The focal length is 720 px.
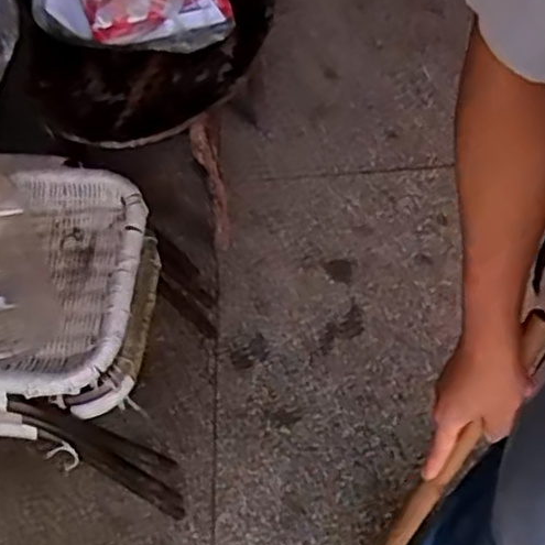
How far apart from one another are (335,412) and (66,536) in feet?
1.617

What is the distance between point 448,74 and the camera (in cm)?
182.7

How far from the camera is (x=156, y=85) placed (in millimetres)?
1191

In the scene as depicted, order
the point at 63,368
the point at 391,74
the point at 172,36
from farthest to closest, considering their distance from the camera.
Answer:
the point at 391,74 > the point at 172,36 > the point at 63,368

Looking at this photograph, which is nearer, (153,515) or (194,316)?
(153,515)

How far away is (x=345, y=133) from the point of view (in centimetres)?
170.4

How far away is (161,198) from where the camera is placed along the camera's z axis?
5.251 ft

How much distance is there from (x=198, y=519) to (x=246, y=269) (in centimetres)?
51.0

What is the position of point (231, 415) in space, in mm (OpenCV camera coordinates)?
(-73, 256, 1305)

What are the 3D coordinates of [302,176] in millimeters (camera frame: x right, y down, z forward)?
(67, -215, 1616)

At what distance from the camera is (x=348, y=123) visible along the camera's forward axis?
1.731m

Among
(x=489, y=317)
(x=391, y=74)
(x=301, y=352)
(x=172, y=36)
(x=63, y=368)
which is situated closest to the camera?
(x=489, y=317)

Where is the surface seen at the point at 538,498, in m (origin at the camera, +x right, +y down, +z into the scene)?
(0.221, 0.187, 0.593)

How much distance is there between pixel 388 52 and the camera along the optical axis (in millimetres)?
1857

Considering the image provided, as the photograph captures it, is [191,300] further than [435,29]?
No

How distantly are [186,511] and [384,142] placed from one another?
36.85 inches

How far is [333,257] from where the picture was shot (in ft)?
4.915

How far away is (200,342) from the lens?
1389mm

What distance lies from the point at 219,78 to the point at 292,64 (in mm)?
640

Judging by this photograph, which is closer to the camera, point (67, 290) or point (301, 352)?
point (67, 290)

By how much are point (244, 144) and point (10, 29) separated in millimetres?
620

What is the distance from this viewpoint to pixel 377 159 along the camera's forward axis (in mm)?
1646

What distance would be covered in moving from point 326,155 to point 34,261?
0.854 meters
